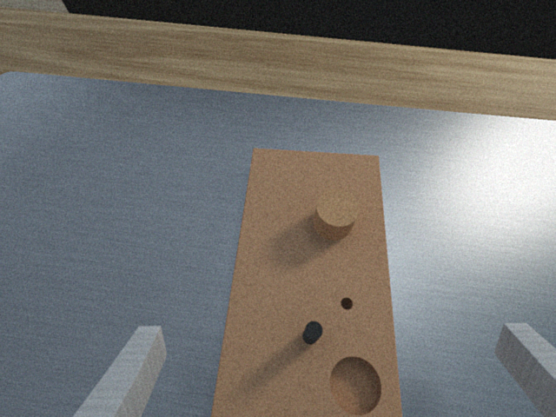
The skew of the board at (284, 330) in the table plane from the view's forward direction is 6°.
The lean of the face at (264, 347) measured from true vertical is 90°.
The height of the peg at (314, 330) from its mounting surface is 1.9 centimetres.
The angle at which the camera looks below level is 61°.
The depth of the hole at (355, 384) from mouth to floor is 0.7 centimetres.
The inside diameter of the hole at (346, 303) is 0.6 centimetres.
